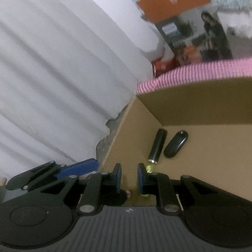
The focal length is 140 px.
(1) For this image, is the point at column 150, row 94 less than 20 inches away from the camera?
(A) Yes
(B) No
Solution: A
(2) Would you say the cylinder at column 157, row 148 or the point at column 186, row 94 is farther from the camera?
(A) the point at column 186, row 94
(B) the cylinder at column 157, row 148
Solution: B
(3) Is distance camera to the point at column 177, row 12 smaller than 14 inches?
(A) No
(B) Yes
Solution: A
(4) What's the distance from my viewpoint to the point at column 46, row 101?
(A) 8.5 inches
(B) 37.3 inches
(C) 13.9 inches
(D) 22.8 inches
Solution: B
